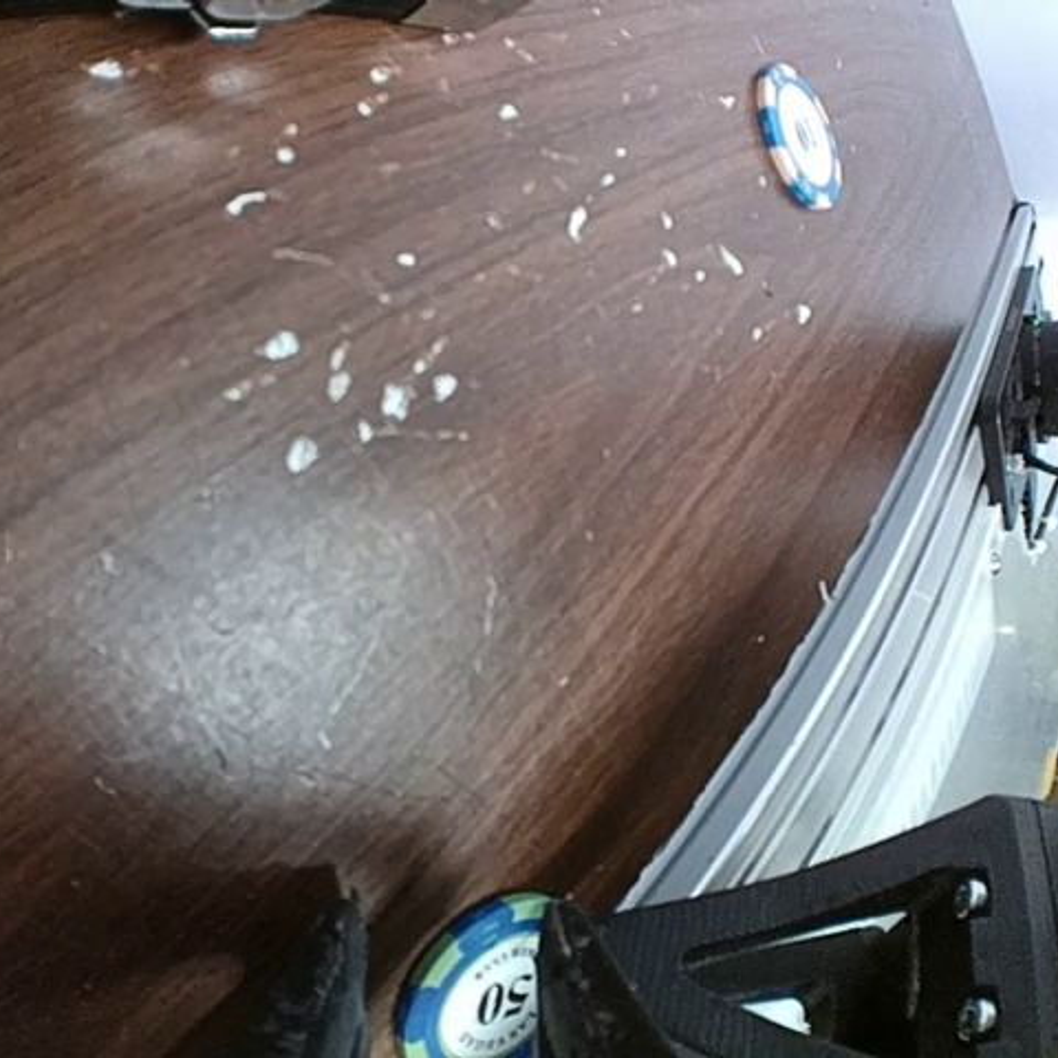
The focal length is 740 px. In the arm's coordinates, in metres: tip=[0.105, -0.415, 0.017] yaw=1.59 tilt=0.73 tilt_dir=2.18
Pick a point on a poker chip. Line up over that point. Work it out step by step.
Poker chip: pixel (799, 131)
Where the gripper would land: (410, 905)
Offset right in the image ≈ 0.111 m
Offset up in the image ≈ 0.157 m
Image right, in the arm's axes = (cos(yaw), sin(yaw)) = (cos(1.59), sin(1.59)) = (-0.019, 1.000)
Image up, in the arm's axes = (-sin(yaw), cos(yaw)) = (-1.000, -0.019)
Move = offset right × image right + offset up × image up = 0.111 × (-0.019, 1.000) + 0.157 × (-1.000, -0.019) = (-0.159, 0.108) m
New position = tip + move = (0.105, -0.415) + (-0.159, 0.108) = (-0.054, -0.307) m
Length of the move = √((-0.159)² + 0.108²) = 0.192 m
Already lined up (within 0.02 m)? 0.192 ≥ 0.02, so no
